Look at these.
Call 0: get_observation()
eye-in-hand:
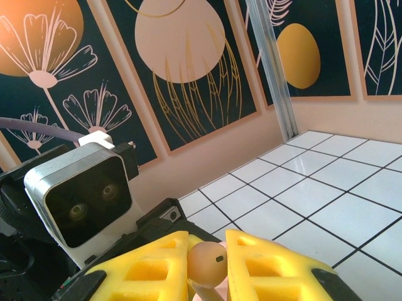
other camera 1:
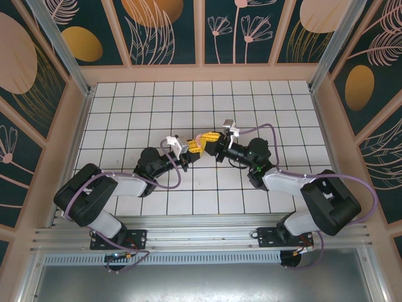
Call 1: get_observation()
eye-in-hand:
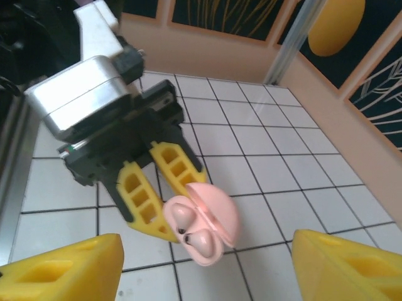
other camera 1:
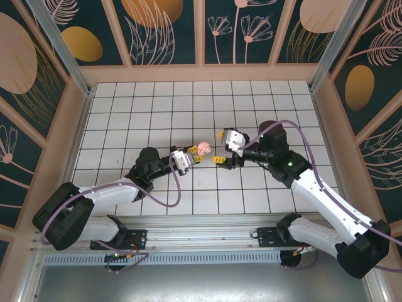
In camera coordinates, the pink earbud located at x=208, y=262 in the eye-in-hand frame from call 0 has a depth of 8.6 cm.
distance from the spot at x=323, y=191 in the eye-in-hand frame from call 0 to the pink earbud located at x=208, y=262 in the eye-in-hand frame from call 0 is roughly 46.8 cm
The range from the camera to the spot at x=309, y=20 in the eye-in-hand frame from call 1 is 73.9 cm.
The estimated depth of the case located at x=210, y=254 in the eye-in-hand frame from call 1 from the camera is 14.5 cm.
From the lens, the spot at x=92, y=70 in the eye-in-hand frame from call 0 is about 61.7 cm away.
